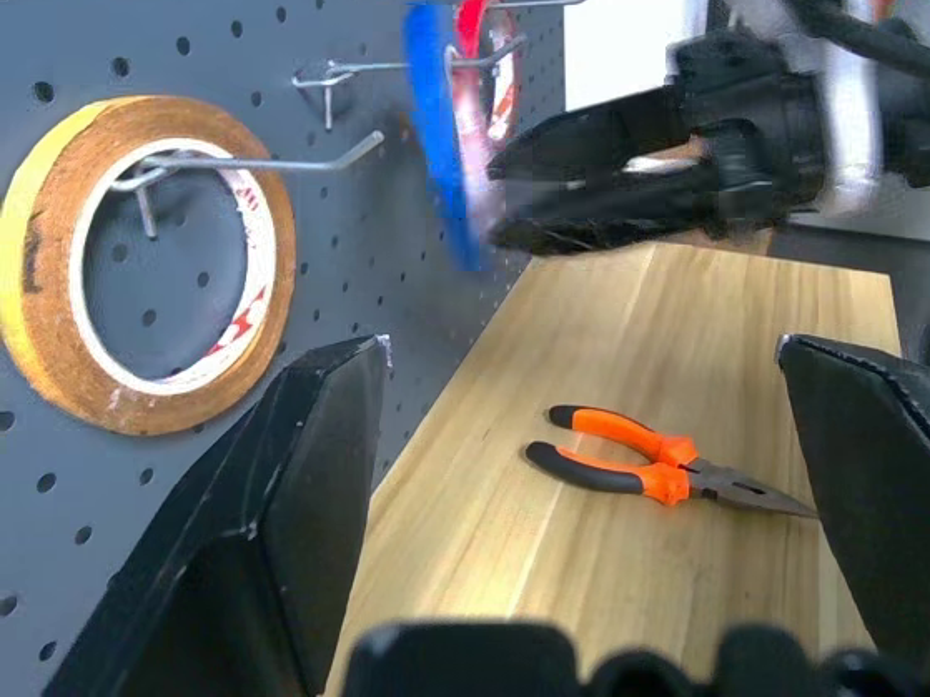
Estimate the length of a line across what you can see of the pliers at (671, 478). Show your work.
True span ~ 4.1 cm
Endpoints: (665, 504), (682, 436)
Span in the image = sqrt((682 - 665)**2 + (504 - 436)**2) = 70 px
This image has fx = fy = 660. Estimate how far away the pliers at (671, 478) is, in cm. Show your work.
Depth = focal length * true span / span in the image = 660 * 4.1 / 70 = 38.7 cm
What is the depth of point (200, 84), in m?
0.212
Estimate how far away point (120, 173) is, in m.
0.188
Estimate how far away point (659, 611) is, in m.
0.305
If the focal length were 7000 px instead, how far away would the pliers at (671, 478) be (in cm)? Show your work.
Depth = focal length * true span / span in the image = 7000 * 4.1 / 70 = 410.0 cm
